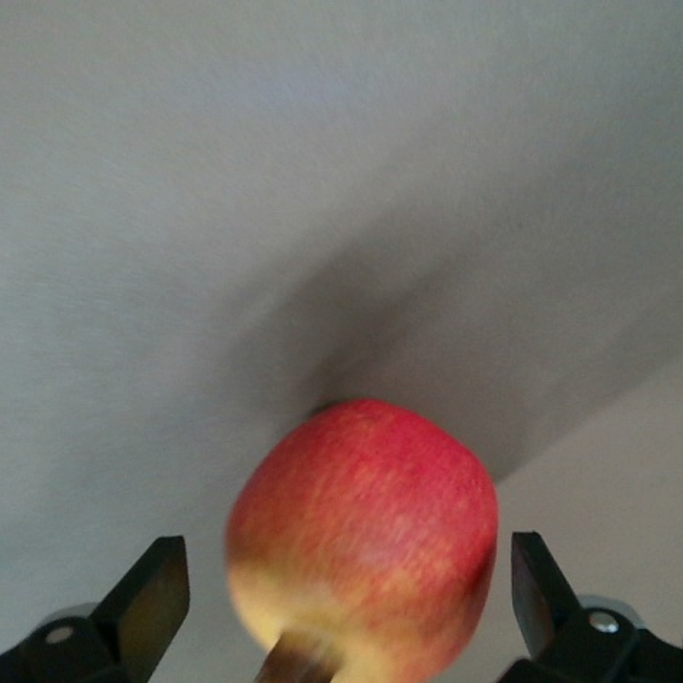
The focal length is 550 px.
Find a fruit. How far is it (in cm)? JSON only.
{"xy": [362, 530], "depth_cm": 12.8}
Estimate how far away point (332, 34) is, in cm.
14.6
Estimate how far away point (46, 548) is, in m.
0.200
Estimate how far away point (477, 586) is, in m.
0.140
